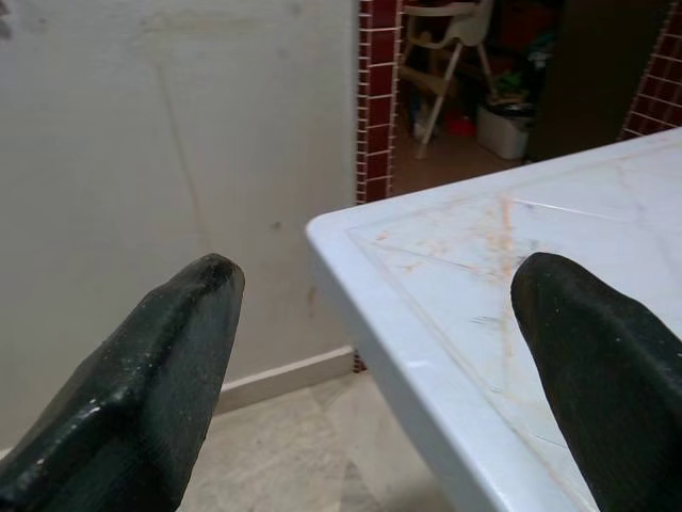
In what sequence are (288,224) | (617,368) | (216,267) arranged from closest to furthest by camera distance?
(617,368), (216,267), (288,224)

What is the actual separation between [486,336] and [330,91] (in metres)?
0.551

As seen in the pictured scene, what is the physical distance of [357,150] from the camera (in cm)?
75.0

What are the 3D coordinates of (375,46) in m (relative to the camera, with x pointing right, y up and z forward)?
(0.054, 0.310, 0.648)

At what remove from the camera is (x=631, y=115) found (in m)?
1.118

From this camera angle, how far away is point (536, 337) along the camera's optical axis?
0.298 feet

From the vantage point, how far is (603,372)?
70 mm

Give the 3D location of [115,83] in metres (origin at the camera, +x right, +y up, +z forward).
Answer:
(-0.305, 0.228, 0.582)

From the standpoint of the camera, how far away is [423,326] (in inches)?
9.78

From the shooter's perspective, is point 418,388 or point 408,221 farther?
point 408,221

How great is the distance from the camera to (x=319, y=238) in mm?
319

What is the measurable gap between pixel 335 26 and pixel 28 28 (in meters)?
0.393

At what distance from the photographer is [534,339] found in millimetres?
92

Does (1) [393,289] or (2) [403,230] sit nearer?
(1) [393,289]

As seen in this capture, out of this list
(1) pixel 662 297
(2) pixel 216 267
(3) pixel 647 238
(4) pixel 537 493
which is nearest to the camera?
(2) pixel 216 267

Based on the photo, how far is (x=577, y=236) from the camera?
321 mm

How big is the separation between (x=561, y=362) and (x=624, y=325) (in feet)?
0.054

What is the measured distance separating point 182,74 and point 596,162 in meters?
0.533

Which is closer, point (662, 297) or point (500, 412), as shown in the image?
point (500, 412)

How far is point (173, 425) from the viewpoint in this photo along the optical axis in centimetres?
6.6

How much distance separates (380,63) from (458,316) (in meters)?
0.526

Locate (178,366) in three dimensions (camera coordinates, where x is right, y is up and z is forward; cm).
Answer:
(-2.5, -1.8, 6.7)

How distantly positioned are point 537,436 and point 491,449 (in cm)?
2.3
